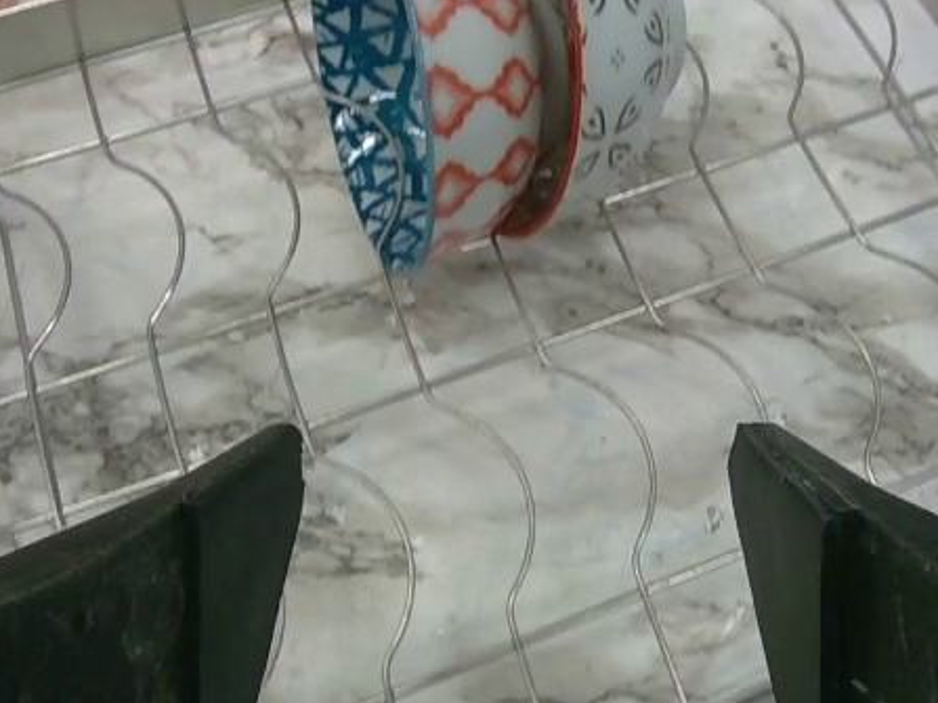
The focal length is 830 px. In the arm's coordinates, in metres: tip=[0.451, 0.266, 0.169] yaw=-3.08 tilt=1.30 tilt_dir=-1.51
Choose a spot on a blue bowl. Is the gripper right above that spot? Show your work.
Blue bowl: at (368, 32)
Spot straight below the gripper: (536, 568)
Gap right in the image ≈ -0.055 m
Gap up in the image ≈ 0.168 m
Image right, in the arm's axes = (cos(yaw), sin(yaw)) = (cos(-3.08), sin(-3.08)) = (-0.998, -0.062)
Image up, in the arm's axes = (-sin(yaw), cos(yaw)) = (0.062, -0.998)
Move = gap right · image right + gap up · image up = -0.055 · (-0.998, -0.062) + 0.168 · (0.062, -0.998) = (0.065, -0.164) m
New position = tip + move = (0.451, 0.266) + (0.065, -0.164) = (0.516, 0.102) m
Distance to move = √(0.065² + (-0.164)²) = 0.176 m
Lined up (within 0.02 m)? 0.176 ≥ 0.02, so no
